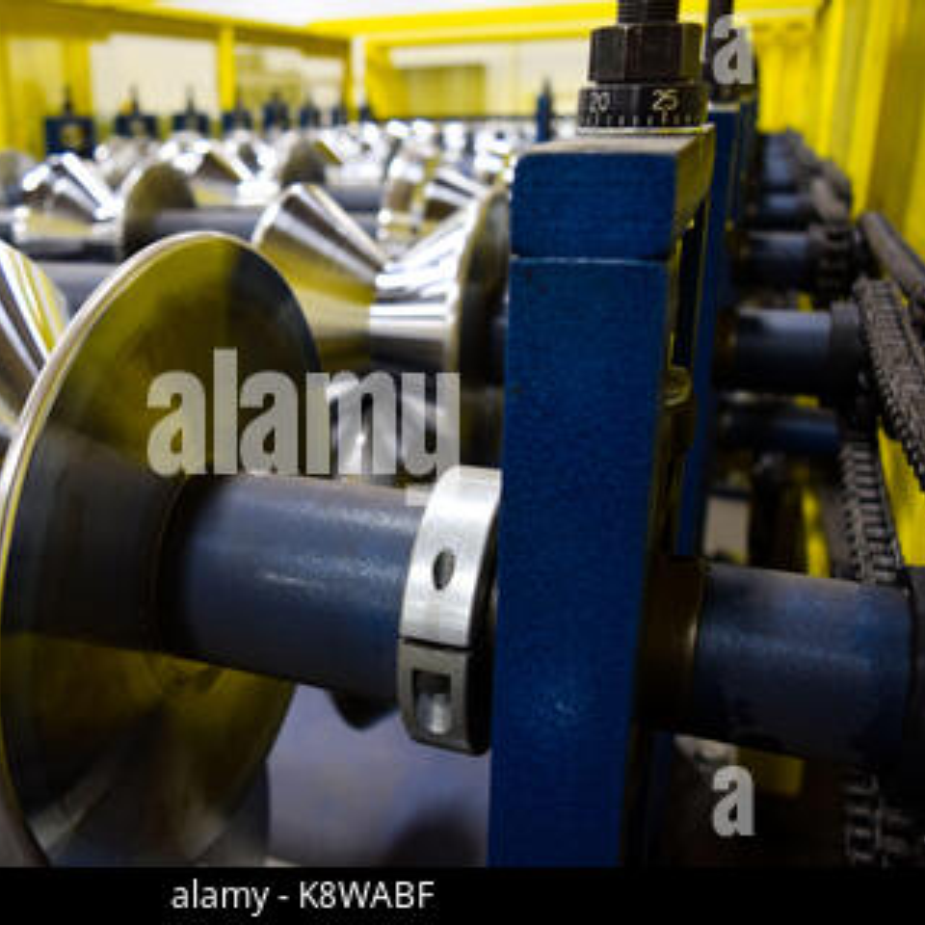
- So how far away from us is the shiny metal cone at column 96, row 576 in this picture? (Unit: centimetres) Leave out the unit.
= 44.6
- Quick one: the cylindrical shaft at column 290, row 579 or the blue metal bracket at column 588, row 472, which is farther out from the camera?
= cylindrical shaft
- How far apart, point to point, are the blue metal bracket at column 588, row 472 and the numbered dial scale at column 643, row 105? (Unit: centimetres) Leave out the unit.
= 10.5
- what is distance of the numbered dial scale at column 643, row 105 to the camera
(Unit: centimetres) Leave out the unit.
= 38.4
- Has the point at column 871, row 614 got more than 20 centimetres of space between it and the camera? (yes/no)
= Yes.
